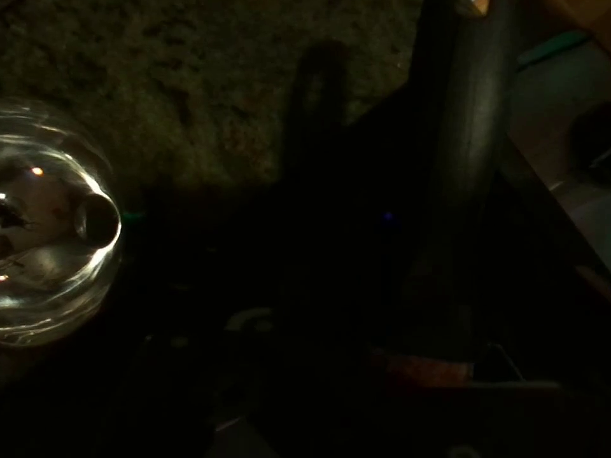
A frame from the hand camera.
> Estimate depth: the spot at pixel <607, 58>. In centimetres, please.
The camera is 25.0 centimetres from the spot at pixel <607, 58>.
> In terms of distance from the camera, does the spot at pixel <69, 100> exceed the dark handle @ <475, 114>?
yes
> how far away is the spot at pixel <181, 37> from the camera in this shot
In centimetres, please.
About 28.0 centimetres from the camera.
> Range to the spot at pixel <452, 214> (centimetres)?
It's 14.2 centimetres away.
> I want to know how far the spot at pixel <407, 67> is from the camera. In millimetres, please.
The camera is 248 millimetres from the spot at pixel <407, 67>.
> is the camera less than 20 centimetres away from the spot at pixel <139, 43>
no
